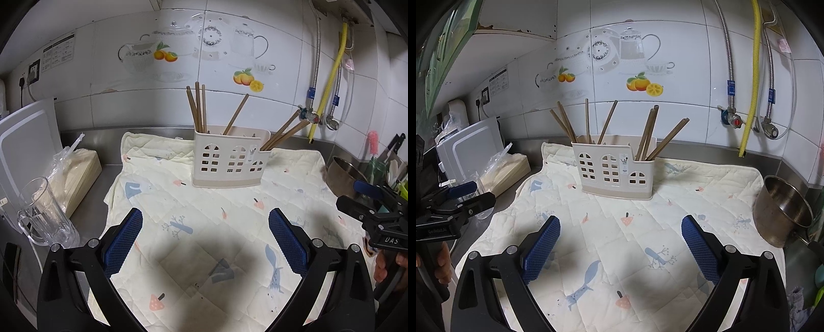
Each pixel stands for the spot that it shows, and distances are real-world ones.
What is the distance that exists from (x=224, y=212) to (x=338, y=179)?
0.401m

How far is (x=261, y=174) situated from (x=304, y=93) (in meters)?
0.340

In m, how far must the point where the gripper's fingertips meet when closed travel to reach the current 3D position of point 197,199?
0.226

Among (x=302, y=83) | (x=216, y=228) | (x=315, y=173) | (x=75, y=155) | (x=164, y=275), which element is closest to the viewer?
(x=164, y=275)

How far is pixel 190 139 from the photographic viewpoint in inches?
17.13

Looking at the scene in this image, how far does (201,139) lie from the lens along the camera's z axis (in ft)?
1.062

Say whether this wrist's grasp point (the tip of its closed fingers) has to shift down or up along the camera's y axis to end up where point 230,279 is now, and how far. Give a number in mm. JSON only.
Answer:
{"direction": "down", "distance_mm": 145}

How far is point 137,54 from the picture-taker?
318mm

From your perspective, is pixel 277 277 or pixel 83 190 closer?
pixel 277 277

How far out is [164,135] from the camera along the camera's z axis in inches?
16.63

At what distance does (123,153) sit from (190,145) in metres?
0.199

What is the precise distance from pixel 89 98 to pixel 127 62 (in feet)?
0.523

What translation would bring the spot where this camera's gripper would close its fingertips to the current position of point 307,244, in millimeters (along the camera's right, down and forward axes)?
(55, 8, -67)

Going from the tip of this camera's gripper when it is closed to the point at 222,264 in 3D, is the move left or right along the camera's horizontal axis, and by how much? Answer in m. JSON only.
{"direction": "right", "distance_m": 0.029}

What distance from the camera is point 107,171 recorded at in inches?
16.10

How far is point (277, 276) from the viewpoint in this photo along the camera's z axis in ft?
0.641

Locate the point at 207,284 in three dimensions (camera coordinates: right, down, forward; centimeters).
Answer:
(0.2, 18.0, 18.7)

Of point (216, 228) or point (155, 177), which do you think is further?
point (155, 177)

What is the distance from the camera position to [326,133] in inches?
20.79

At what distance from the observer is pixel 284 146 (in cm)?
50.3

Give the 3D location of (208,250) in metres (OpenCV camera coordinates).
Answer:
(0.005, 0.148, 0.243)

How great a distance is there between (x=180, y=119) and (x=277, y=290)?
0.466 metres

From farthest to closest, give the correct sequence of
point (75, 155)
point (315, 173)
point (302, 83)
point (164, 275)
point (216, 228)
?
point (315, 173) > point (302, 83) > point (75, 155) > point (216, 228) > point (164, 275)

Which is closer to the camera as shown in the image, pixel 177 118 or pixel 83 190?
pixel 83 190

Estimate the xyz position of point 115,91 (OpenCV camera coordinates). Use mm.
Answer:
(-257, -210, 359)

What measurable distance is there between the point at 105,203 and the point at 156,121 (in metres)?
0.266

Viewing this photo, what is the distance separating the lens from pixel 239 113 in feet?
1.486
